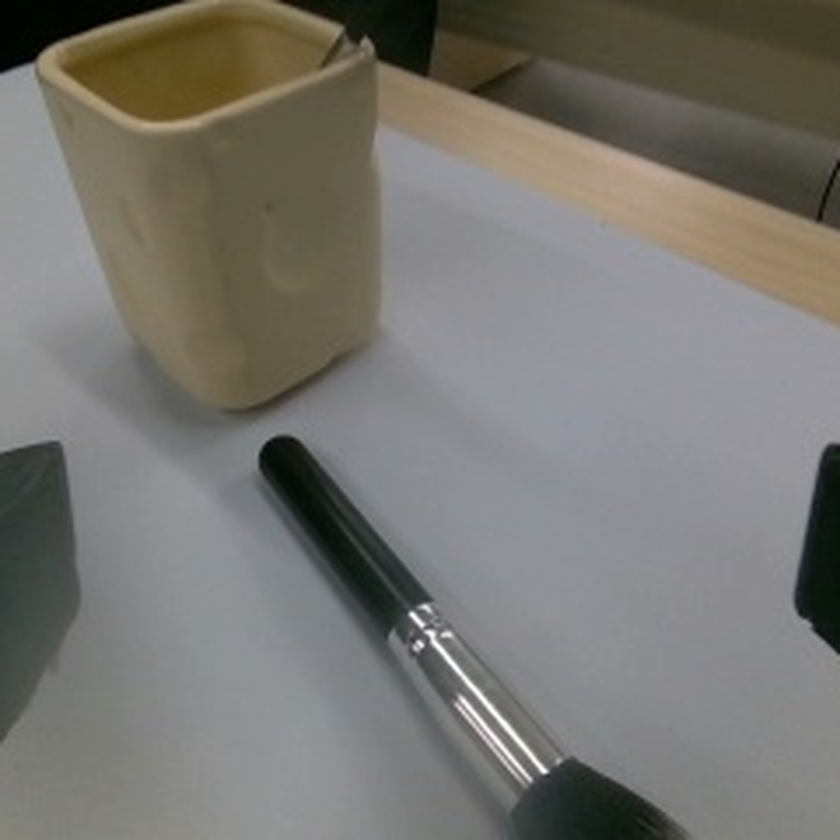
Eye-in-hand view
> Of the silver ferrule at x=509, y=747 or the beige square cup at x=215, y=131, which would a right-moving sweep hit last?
the silver ferrule
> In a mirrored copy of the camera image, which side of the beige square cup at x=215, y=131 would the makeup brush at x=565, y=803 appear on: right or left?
left
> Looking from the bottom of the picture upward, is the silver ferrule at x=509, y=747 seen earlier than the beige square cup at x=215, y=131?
yes
